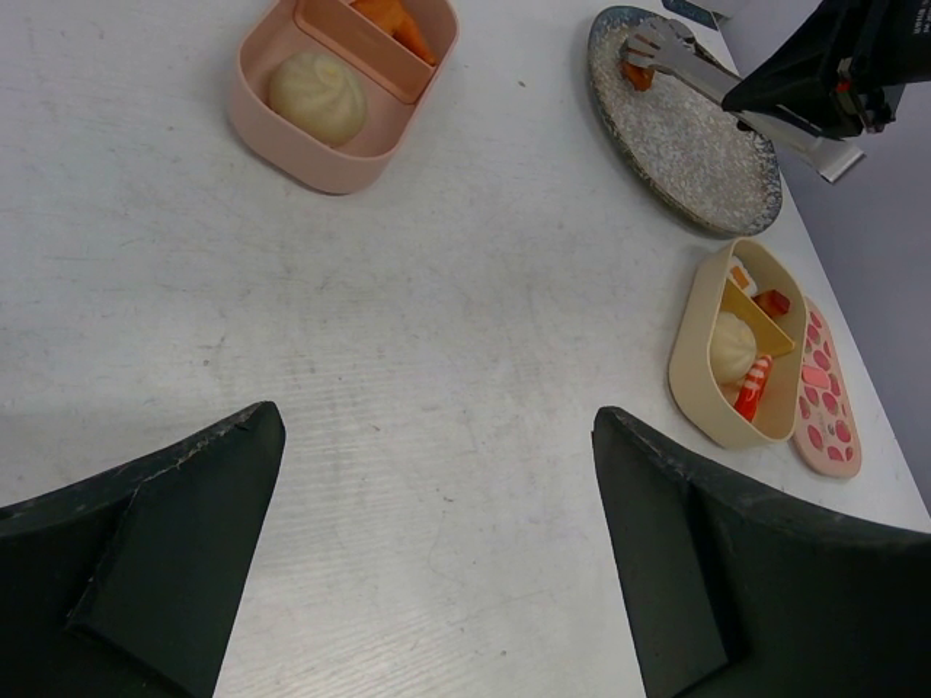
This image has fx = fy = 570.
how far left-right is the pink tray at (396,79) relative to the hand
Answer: 4 centimeters left
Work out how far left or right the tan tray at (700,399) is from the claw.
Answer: 19 centimeters right
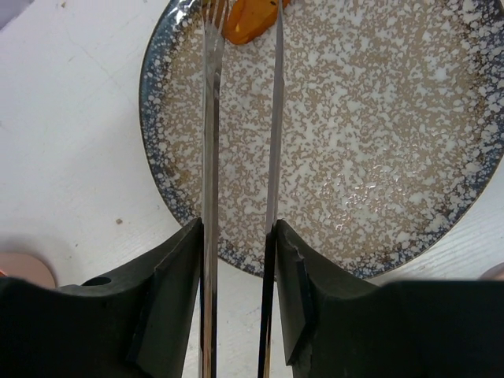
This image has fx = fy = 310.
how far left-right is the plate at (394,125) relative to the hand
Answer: 11 centimeters right
